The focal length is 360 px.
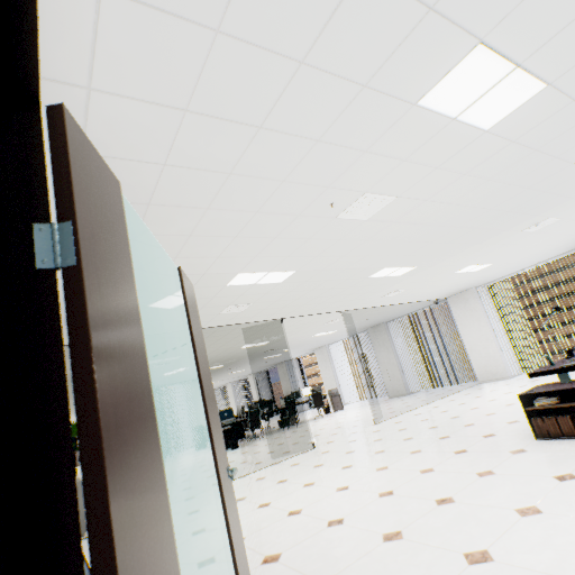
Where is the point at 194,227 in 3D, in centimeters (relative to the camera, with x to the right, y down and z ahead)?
(-89, -57, 342)

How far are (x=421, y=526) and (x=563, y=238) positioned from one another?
7.89 meters

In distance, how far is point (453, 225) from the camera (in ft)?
17.5

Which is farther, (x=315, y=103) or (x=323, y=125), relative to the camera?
(x=323, y=125)

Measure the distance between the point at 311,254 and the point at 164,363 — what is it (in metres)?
7.45

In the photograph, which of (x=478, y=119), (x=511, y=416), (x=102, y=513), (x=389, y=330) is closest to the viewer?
(x=102, y=513)

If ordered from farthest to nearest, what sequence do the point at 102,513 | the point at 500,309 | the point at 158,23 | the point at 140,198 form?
1. the point at 500,309
2. the point at 140,198
3. the point at 158,23
4. the point at 102,513

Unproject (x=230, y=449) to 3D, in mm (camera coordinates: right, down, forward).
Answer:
(-1847, 5265, 11510)

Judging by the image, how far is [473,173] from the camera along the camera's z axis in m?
3.87

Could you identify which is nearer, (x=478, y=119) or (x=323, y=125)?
(x=323, y=125)

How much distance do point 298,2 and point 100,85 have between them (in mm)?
1046

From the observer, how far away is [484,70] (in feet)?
8.00

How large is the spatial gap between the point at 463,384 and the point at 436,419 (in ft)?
20.3

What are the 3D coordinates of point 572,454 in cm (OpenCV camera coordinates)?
(293, 172, 372)

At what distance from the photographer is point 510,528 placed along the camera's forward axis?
8.54ft

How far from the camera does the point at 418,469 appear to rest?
449 centimetres

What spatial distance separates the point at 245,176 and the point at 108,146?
3.32 ft

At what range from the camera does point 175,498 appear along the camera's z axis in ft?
21.2

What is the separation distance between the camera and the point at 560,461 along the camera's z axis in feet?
11.9

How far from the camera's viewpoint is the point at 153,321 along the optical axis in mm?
6105

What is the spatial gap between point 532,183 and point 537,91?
213cm

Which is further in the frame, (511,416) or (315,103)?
(511,416)

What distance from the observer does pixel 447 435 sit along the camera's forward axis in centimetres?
592
